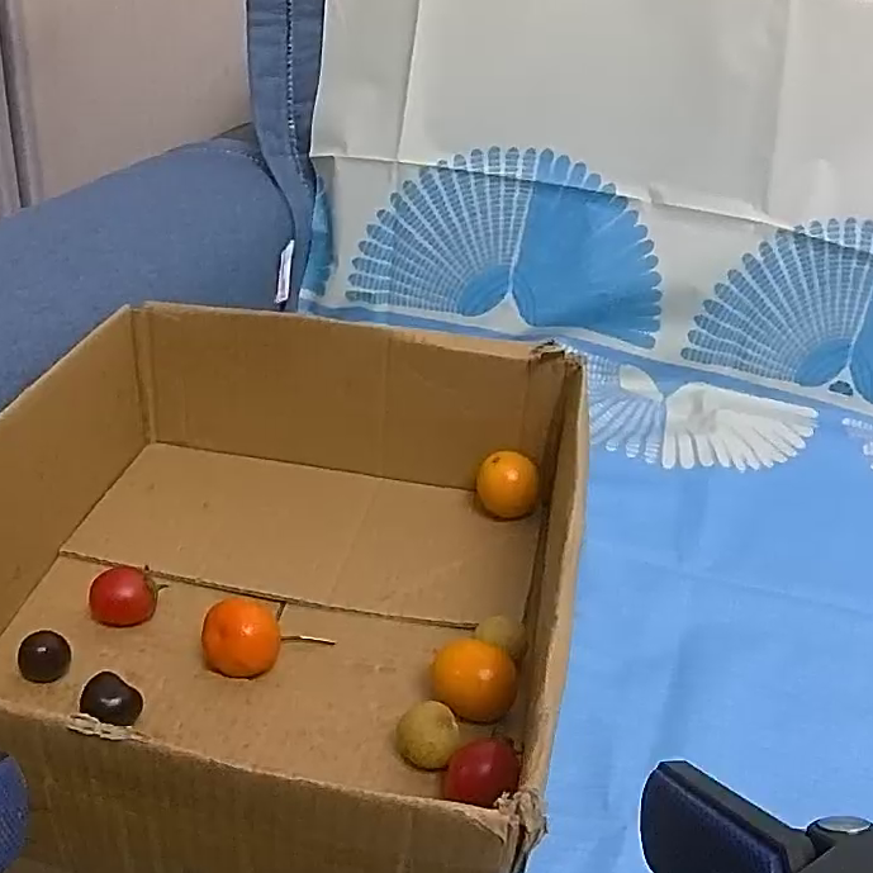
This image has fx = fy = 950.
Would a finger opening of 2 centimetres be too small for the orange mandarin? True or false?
True
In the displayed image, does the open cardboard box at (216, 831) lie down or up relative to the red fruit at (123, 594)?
Down
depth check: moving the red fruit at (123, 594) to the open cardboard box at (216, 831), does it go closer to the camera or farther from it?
Closer
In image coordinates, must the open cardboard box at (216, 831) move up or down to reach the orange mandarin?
Up
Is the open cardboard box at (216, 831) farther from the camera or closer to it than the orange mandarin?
Closer
